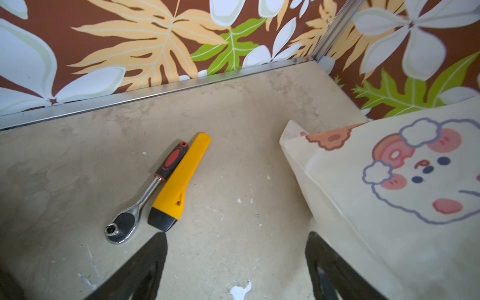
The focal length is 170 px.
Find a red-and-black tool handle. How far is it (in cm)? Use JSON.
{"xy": [164, 172], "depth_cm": 24.2}
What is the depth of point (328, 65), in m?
0.62
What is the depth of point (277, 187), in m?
0.30
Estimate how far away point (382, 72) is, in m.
0.50
